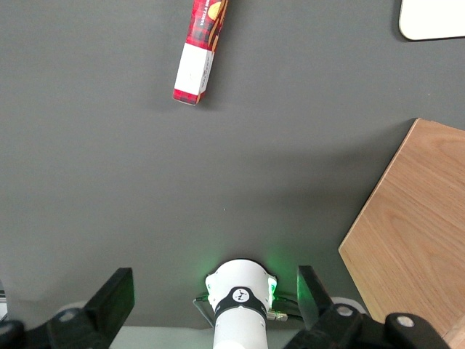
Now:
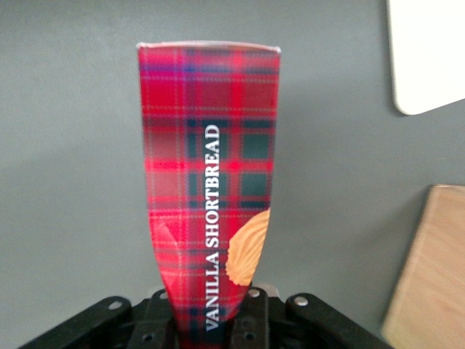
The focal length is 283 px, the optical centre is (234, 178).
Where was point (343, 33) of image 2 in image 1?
out of view
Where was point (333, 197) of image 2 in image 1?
[322, 100]
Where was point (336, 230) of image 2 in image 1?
[318, 134]
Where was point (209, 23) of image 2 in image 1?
out of view
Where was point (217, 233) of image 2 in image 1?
out of view
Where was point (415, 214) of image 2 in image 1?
[393, 143]
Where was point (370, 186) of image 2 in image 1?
[358, 101]
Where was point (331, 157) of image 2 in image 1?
[329, 61]
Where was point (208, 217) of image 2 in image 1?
out of view
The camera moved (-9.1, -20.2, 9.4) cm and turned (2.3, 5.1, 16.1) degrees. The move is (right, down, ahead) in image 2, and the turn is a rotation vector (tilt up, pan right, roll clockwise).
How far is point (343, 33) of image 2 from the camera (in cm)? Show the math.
In image 1: out of view, so can't triangulate
Depth ~ 40.3 cm
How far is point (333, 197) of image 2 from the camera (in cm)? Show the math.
In image 1: (322, 100)
Lens distortion: small
Corrected for the turn = (322, 100) rotated by (-2.3, -5.1, -16.1) degrees = (272, 96)
Parallax in y = 96 - 197 = -101 px
Pixels from centre = 96 - 178 = -82 px
Depth = (focal length * move down - pixels from centre * move ahead) / parallax = (283 * (-20.2) - (-82) * 9.4) / (-101) = (-5716.6 - (-770.8)) / (-101) = -4945.8 / (-101) = 49.0 cm
